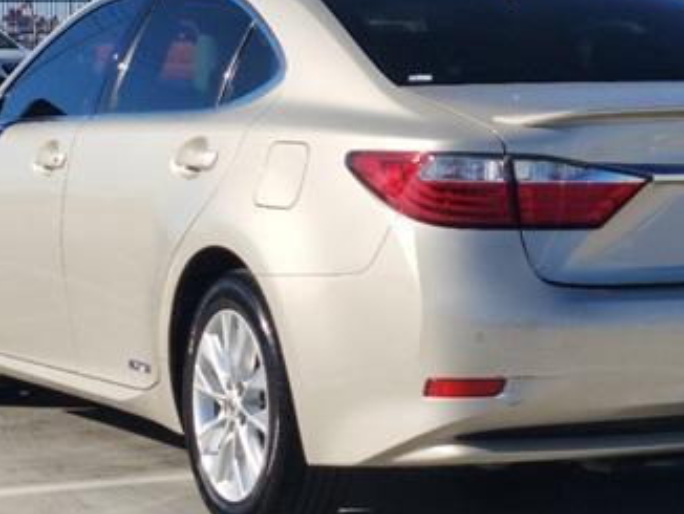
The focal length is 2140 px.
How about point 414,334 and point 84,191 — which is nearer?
point 414,334

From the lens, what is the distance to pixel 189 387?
6192mm

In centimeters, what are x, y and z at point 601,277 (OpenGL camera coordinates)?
(64, -5, -530)

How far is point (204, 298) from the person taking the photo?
6.08 metres

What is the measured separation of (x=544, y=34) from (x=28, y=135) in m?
2.04

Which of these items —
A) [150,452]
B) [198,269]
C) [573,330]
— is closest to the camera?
[573,330]

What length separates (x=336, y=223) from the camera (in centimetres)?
548

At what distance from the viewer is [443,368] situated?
206 inches

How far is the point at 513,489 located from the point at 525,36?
1451 mm

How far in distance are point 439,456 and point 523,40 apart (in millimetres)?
1418

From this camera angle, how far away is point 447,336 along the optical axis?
522 centimetres

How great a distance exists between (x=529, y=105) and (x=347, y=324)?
2.38ft

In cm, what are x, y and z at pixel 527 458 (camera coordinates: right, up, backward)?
(46, -50, -529)

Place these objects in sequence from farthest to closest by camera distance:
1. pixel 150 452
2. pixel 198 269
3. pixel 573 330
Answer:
pixel 150 452 > pixel 198 269 > pixel 573 330

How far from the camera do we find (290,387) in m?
5.64

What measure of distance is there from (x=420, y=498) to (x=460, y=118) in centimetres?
156

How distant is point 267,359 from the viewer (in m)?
5.72

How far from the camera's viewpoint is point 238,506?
5960 millimetres

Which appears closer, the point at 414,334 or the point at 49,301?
the point at 414,334

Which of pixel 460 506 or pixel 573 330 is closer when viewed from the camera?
pixel 573 330

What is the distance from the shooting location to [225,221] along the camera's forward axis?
5.90 metres

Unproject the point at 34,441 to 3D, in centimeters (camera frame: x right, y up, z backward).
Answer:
(-106, -64, -751)

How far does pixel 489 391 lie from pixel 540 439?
205mm
